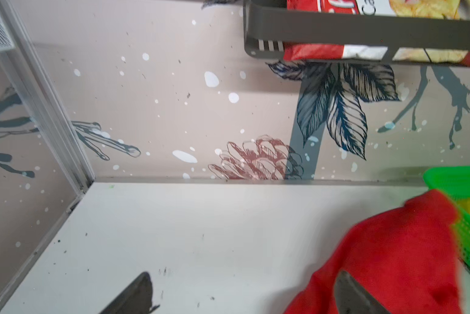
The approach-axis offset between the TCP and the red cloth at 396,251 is 5.4 in.
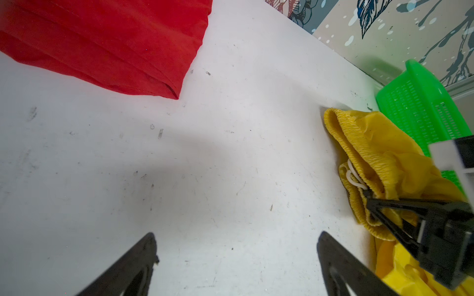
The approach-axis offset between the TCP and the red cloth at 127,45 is 4.9 in.
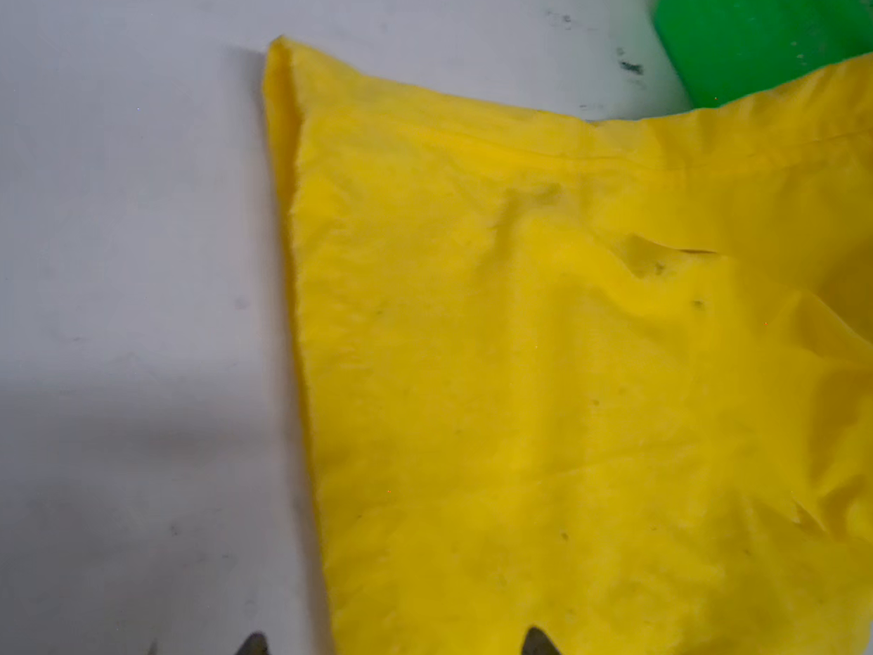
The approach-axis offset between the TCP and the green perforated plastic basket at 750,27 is 12.4 in.
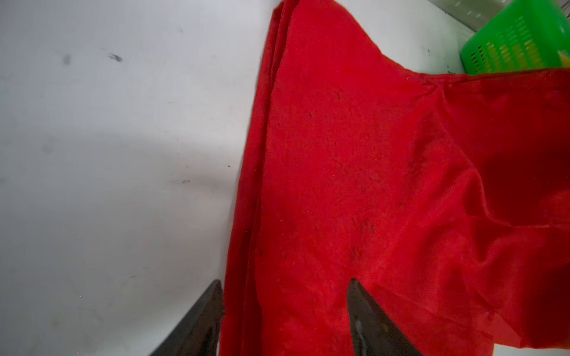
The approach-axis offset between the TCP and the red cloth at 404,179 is 4.5 in.
